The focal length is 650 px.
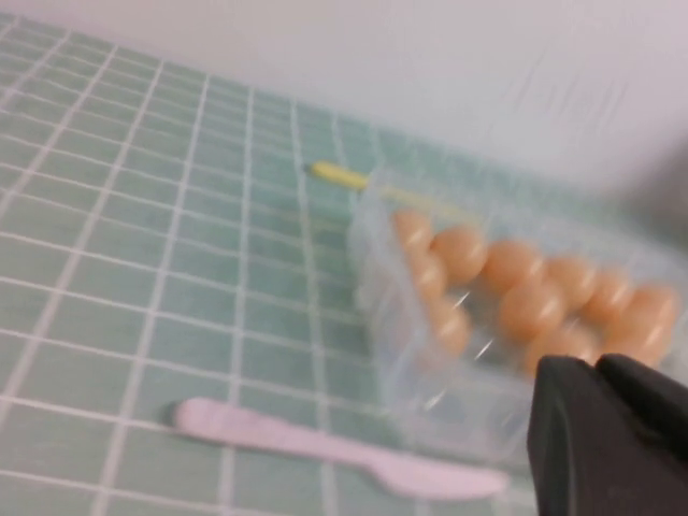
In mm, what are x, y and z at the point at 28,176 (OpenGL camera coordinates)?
(-199, 55, -412)

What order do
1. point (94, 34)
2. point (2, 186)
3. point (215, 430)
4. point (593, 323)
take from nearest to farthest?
point (215, 430), point (2, 186), point (593, 323), point (94, 34)

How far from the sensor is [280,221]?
47.7cm

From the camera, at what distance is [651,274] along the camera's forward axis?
0.57m

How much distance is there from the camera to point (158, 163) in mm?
489

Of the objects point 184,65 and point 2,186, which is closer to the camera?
point 2,186

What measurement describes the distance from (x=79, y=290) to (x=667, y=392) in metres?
0.30

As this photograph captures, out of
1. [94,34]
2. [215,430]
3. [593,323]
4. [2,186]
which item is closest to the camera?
[215,430]

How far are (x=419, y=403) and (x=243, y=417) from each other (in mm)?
87

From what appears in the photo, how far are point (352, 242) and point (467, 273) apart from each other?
0.09 metres

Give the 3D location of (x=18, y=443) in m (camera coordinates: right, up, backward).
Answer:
(-0.125, -0.068, -0.252)

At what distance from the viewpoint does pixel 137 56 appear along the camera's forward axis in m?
0.68

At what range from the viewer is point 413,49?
70.8 centimetres

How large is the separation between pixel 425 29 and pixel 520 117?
0.16 meters

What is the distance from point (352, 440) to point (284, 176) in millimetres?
286

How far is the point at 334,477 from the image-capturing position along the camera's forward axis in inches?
11.68

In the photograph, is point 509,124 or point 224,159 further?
point 509,124

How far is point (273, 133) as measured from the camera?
0.62 metres

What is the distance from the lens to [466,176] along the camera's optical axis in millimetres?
736

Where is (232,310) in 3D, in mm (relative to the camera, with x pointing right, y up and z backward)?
(-64, -26, -369)

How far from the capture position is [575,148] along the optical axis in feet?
2.66

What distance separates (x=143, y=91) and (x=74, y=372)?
0.38m
